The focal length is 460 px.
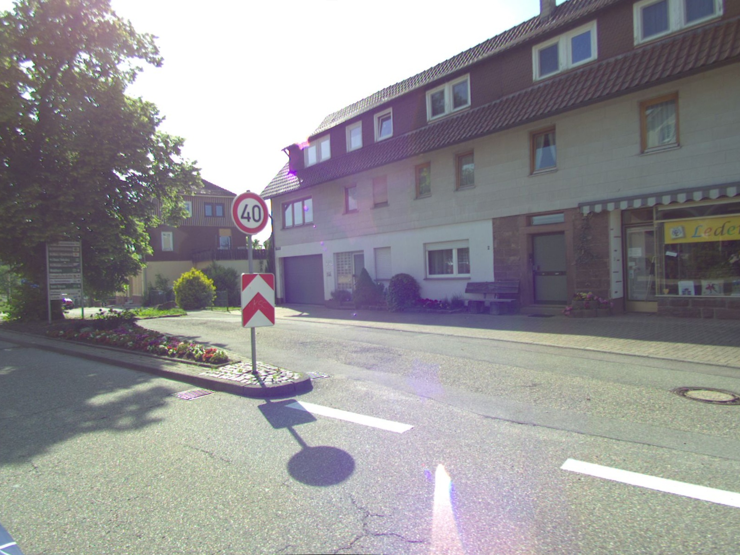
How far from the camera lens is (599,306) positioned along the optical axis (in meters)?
12.4

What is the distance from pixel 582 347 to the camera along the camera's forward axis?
342 inches

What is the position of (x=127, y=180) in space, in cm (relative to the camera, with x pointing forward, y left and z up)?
(1527, 833, 325)

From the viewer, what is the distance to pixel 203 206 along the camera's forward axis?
45.6m

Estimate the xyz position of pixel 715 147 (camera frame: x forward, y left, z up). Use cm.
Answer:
(1070, -752, 276)

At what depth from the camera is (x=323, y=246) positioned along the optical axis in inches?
838

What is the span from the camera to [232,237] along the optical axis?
47.5 meters

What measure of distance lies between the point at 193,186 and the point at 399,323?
851cm

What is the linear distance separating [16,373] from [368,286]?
12.5 meters

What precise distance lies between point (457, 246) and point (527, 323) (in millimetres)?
4432

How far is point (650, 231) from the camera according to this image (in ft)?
40.6

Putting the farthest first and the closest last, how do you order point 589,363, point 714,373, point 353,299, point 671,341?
point 353,299, point 671,341, point 589,363, point 714,373

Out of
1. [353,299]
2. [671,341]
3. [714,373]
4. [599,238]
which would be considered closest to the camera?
[714,373]

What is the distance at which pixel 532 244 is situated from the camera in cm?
1417

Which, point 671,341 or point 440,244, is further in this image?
point 440,244

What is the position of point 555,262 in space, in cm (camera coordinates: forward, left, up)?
(1371, -529, 40)

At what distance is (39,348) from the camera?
409 inches

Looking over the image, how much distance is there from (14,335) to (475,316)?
13.8 m

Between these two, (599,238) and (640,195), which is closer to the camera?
(640,195)

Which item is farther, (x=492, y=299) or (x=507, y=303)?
(x=492, y=299)

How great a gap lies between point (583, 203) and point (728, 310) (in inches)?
155

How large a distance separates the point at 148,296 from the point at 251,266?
33.3ft

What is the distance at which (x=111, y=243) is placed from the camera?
16.1 m
